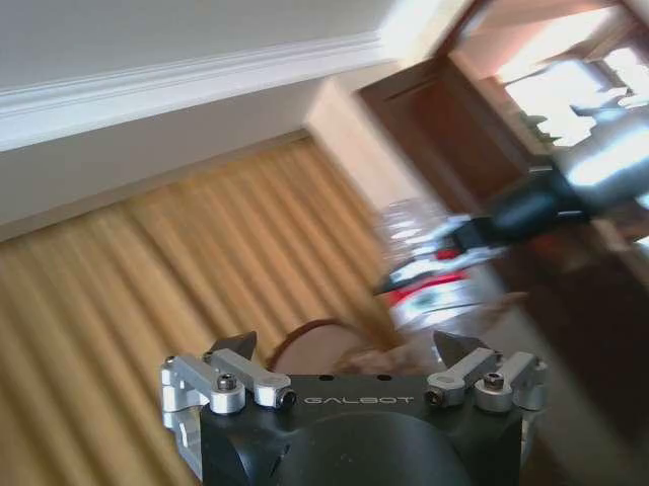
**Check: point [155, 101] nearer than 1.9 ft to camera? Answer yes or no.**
No.

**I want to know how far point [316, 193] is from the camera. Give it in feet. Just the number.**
6.9

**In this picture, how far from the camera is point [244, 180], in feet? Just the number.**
6.5

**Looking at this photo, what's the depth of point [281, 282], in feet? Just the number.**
6.0

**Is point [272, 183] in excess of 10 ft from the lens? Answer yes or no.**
No.

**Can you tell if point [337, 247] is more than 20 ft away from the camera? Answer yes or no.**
No.

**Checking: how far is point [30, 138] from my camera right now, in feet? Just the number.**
3.6

